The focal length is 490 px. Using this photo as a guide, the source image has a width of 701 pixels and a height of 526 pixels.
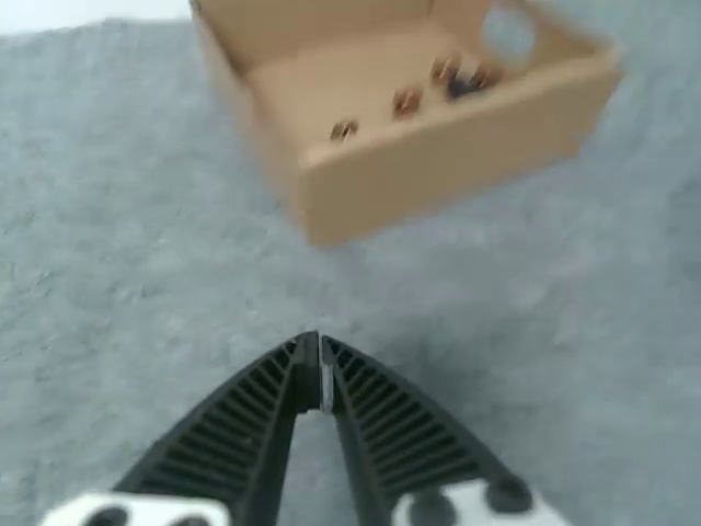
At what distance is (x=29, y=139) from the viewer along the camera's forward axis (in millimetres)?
319

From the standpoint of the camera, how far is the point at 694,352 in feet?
0.741

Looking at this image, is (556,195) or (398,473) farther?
(556,195)

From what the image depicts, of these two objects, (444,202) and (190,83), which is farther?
(190,83)

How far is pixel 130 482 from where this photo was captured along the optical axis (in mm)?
79

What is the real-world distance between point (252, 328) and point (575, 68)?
20.5 cm

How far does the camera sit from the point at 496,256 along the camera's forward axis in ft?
0.851

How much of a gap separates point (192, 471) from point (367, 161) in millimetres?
179

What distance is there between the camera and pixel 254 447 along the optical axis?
91 mm

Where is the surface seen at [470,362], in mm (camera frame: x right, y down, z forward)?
(55, 45, 224)

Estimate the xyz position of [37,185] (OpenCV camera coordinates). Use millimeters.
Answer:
(-184, -46, 294)

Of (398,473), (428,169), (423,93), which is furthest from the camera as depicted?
(423,93)

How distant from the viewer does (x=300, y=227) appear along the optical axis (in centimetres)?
26.9

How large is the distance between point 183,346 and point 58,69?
0.267m

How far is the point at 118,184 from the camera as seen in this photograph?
29.4 centimetres

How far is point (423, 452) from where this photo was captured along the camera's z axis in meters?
0.088

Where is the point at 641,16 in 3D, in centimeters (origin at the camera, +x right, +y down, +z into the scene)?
(24.5, -20.6, 41.3)

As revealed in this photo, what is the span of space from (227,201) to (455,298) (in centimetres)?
14.0

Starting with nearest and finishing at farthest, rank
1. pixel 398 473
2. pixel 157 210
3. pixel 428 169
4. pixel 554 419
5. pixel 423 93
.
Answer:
pixel 398 473, pixel 554 419, pixel 428 169, pixel 157 210, pixel 423 93

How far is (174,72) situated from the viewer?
1.194 ft

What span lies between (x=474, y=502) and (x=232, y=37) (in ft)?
1.163

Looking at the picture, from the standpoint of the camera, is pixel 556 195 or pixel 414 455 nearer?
pixel 414 455

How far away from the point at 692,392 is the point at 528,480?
0.283ft
